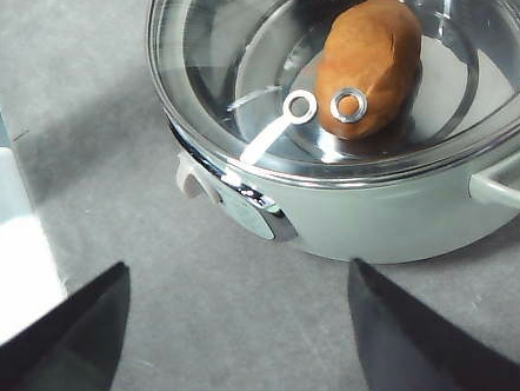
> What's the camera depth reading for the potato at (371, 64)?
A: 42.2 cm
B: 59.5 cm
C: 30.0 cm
C: 30.0 cm
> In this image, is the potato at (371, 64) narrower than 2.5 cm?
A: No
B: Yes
A: No
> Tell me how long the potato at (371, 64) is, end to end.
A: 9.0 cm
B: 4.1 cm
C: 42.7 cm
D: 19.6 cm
A: 9.0 cm
